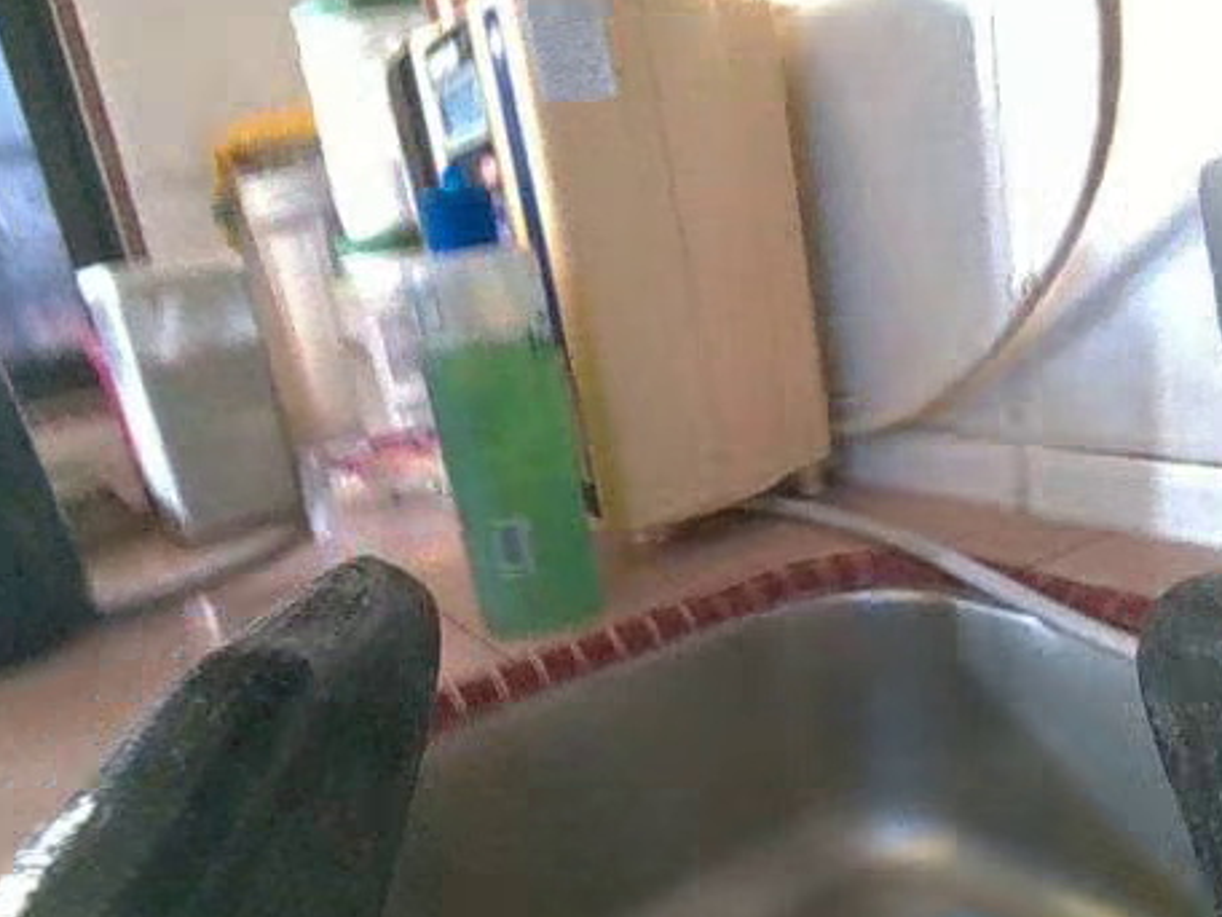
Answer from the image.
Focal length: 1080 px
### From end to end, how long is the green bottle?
0.197 metres

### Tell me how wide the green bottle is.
0.059 metres

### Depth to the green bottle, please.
0.459 metres

